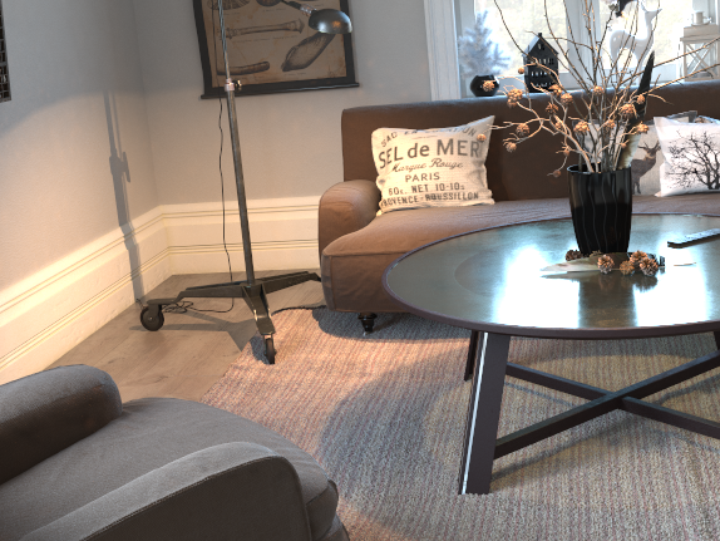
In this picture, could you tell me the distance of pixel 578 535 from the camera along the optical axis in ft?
8.68

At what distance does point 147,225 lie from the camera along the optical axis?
540cm

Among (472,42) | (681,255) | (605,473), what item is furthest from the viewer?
(472,42)

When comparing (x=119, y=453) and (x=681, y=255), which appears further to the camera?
(x=681, y=255)

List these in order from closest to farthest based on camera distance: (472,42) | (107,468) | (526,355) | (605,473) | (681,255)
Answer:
(107,468) < (605,473) < (681,255) < (526,355) < (472,42)

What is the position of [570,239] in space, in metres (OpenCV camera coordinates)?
(0.66, -0.10, 3.47)

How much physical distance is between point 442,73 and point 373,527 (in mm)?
2887

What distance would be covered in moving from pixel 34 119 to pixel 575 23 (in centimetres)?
244

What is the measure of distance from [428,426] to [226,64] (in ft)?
5.66

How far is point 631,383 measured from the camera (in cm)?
355

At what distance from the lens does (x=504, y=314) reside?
9.04ft

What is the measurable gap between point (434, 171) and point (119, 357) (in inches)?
56.6

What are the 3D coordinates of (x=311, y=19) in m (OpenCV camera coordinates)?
(-0.16, -0.85, 3.74)

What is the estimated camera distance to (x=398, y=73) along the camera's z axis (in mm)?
5230

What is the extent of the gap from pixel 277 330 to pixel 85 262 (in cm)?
96

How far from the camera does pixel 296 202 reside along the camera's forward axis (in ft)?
17.9

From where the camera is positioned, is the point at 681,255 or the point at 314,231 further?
the point at 314,231

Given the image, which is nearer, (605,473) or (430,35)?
(605,473)

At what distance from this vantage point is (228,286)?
4.48 metres

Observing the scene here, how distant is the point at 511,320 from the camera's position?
8.86ft

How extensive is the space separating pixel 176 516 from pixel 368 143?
3.08 metres

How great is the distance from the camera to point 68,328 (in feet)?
14.8

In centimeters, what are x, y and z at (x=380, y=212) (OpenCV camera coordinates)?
(8, -24, 454)
